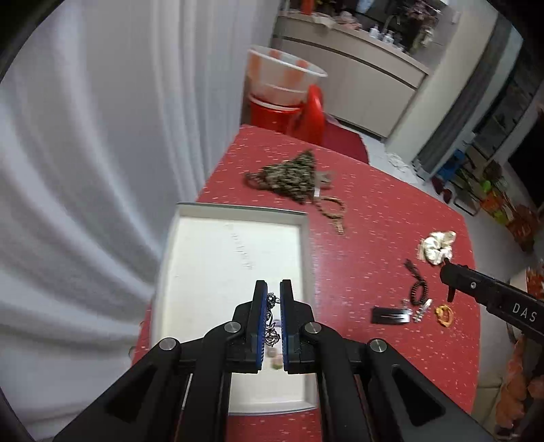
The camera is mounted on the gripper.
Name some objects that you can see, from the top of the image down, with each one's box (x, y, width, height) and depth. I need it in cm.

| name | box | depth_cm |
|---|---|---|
| red plastic bucket | [249, 95, 52, 39] | 107.0 |
| white shallow box | [151, 203, 166, 211] | 30.2 |
| white satin scrunchie | [418, 231, 38, 34] | 37.3 |

